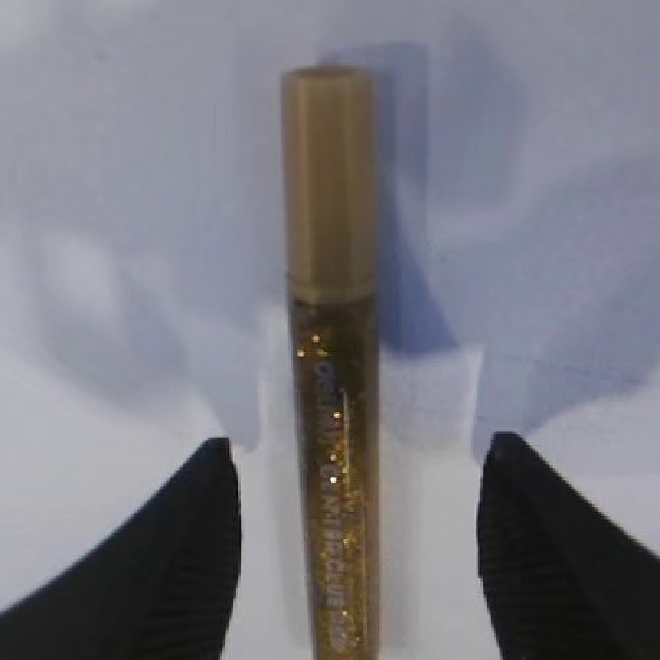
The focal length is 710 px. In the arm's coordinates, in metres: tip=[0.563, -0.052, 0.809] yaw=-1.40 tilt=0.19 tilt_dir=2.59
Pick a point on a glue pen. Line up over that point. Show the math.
Glue pen: at (333, 407)
Going straight down, the gripper lands at: (355, 454)
Offset right in the picture ≈ -0.003 m
Offset up in the picture ≈ 0.011 m
Picture right, in the arm's axes = (cos(yaw), sin(yaw)) = (cos(-1.40), sin(-1.40)) = (0.170, -0.985)
Picture up, in the arm's axes = (-sin(yaw), cos(yaw)) = (0.985, 0.170)
Move = offset right · picture right + offset up · picture up = -0.003 · (0.170, -0.985) + 0.011 · (0.985, 0.170) = (0.010, 0.005) m
Goal = tip + move = (0.563, -0.052) + (0.010, 0.005) = (0.573, -0.047) m
Length of the move = √(0.010² + 0.005²) = 0.011 m
Already lined up (within 0.02 m)? 0.011 < 0.02, so yes
